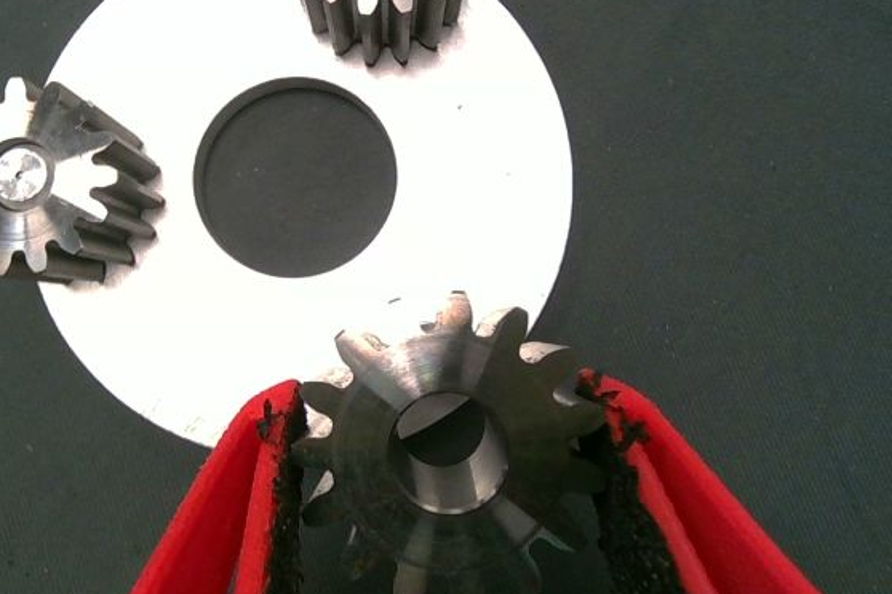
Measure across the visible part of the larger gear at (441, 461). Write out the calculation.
Physical size ≈ 4.1 cm
Endpoints: (305, 509), (599, 407)
Apparent size = sqrt((599 - 305)^2 + (509 - 407)^2) = 311 px
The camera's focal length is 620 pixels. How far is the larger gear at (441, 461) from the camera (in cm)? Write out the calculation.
Depth = focal length * physical size / apparent size = 620 * 4.1 / 311 = 8.2 cm
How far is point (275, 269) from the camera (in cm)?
16.2
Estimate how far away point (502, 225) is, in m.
0.16
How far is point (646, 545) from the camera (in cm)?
7.0
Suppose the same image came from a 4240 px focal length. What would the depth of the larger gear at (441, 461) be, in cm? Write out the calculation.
Depth = focal length * physical size / apparent size = 4240 * 4.1 / 311 = 55.9 cm
